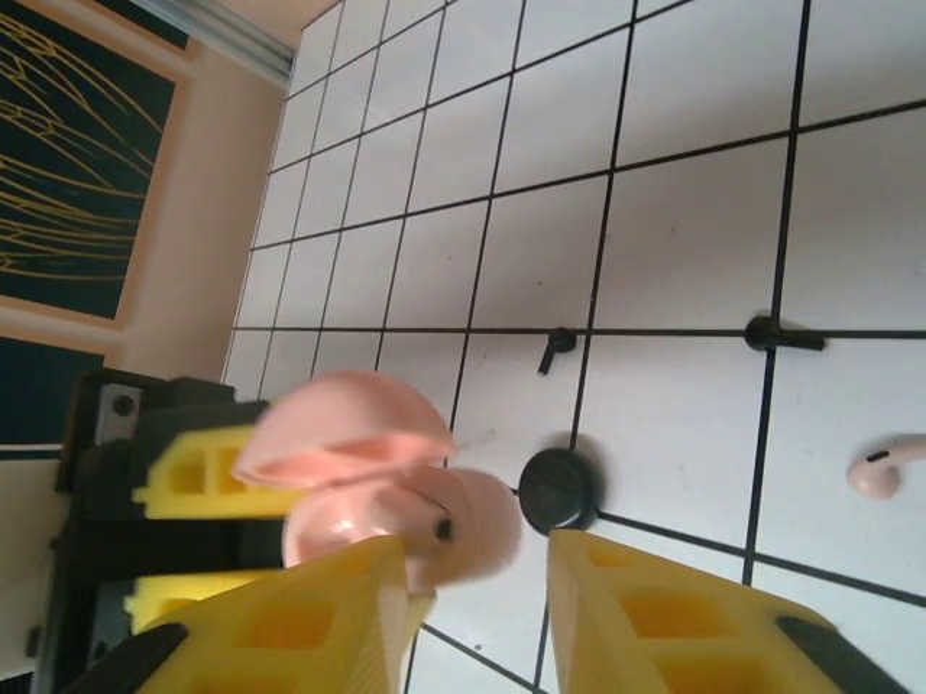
Suppose the black round disc at x=559, y=489 stays put and the gripper edges right from the camera's view. Does the gap between them shrink? yes
Relative to the gripper in the camera image, which side does the black round disc at x=559, y=489 occupy, right or left? right
Would the seated earbud at x=443, y=529 take up less of the picture if it were relocated to the black round disc at x=559, y=489's position? yes
